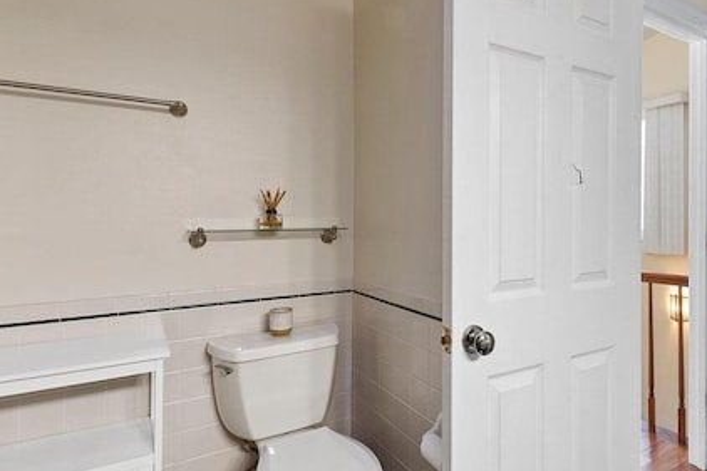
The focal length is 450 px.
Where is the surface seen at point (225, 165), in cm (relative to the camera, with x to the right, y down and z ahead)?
(-48, -27, 175)

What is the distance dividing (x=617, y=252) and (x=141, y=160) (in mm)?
1579

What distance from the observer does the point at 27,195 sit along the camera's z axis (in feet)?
4.83

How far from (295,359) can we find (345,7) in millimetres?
1493

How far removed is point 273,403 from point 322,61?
1.38 metres

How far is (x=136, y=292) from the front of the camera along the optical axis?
1611 mm

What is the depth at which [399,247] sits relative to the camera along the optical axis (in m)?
1.64

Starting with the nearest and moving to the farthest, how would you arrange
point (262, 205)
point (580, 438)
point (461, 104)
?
1. point (461, 104)
2. point (580, 438)
3. point (262, 205)

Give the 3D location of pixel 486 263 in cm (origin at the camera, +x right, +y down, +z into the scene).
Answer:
(31, 7, 102)

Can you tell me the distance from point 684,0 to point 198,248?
2270mm

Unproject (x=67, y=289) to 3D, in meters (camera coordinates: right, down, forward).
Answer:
(-0.91, 0.17, 1.52)

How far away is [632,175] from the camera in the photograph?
1.29 metres

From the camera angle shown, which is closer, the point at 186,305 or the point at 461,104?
the point at 461,104

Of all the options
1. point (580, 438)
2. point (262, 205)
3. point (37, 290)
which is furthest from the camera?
point (262, 205)

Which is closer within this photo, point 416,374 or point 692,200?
point 416,374

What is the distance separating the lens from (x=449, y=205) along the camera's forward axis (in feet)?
3.22

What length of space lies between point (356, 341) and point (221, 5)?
1438 mm

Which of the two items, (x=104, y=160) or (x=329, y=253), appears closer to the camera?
(x=104, y=160)

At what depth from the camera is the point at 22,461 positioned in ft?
4.36

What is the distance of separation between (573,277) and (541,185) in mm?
278

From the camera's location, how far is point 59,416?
149 centimetres

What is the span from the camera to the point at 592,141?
1.20m

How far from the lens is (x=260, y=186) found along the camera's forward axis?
1.81 m
